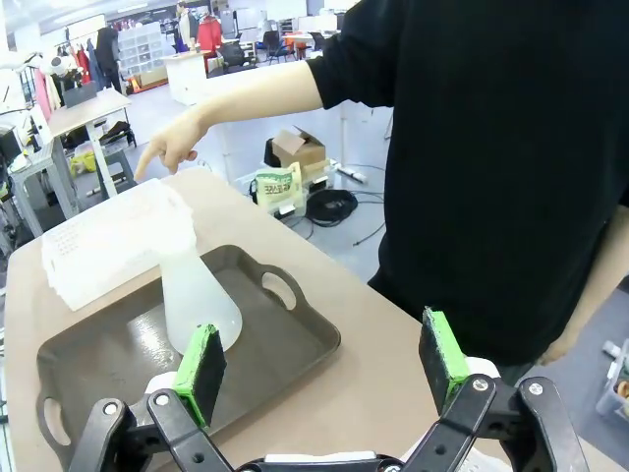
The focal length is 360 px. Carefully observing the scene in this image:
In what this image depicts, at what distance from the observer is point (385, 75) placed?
0.46m

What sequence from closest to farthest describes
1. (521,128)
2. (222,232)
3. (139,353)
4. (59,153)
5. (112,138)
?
(521,128) → (139,353) → (222,232) → (59,153) → (112,138)

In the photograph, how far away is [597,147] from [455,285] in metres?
0.25

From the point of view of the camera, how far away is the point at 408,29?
1.229 ft

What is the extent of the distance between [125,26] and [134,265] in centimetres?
664.9

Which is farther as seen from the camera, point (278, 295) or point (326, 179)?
point (326, 179)

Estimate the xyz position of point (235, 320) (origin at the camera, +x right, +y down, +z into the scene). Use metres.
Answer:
(-0.103, 0.098, 0.446)

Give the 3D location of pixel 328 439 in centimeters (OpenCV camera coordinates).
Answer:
(1.5, 21.2, 34.8)

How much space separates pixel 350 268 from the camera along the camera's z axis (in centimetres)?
183.8

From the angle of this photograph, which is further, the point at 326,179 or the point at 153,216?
the point at 326,179

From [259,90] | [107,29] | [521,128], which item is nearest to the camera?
[521,128]

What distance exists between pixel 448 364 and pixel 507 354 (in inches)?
16.87

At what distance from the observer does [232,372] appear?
0.42 m

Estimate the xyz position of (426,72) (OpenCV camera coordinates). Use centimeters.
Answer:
(13.0, -20.0, 37.0)

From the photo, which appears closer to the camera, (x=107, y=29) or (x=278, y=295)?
(x=278, y=295)

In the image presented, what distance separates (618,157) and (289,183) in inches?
75.14

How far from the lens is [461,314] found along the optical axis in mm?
458

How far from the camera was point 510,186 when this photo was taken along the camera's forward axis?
34.1 cm

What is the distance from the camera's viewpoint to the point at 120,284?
56.1 centimetres

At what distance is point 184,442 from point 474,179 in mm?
385

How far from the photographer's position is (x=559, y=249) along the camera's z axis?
0.34 m

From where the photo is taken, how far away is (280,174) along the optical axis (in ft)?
6.72

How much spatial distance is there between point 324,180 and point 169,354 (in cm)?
204.6
